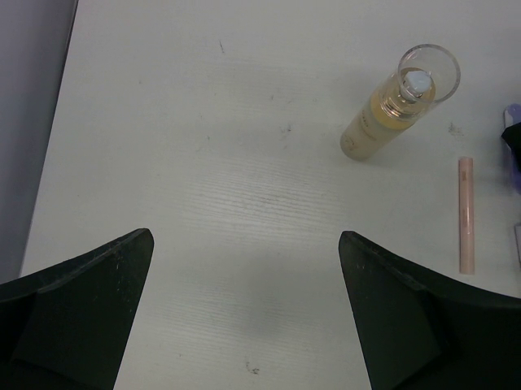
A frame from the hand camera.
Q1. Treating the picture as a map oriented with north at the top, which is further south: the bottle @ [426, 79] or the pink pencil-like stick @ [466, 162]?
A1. The pink pencil-like stick

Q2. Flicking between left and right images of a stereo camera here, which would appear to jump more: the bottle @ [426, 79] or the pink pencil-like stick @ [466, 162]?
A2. The bottle

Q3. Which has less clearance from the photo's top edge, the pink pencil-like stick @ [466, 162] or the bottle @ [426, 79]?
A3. The bottle

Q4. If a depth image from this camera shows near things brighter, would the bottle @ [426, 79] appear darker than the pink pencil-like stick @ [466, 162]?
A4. No

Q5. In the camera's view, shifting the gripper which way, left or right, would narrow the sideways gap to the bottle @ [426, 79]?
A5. Right

